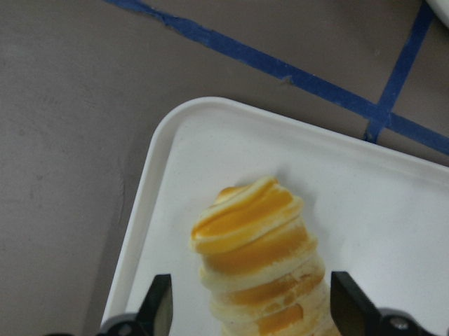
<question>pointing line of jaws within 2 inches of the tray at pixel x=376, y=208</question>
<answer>no</answer>
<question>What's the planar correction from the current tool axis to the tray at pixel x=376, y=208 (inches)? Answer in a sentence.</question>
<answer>It's 3.2 inches right and 1.1 inches up in the gripper's frame.</answer>
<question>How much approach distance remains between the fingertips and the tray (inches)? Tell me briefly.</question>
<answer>About 1.8 inches, forward only.</answer>
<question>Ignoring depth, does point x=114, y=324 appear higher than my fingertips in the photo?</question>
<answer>No.</answer>
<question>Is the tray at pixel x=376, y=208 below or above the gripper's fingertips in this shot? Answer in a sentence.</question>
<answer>In the shot, the tray at pixel x=376, y=208 is above the gripper's fingertips.</answer>
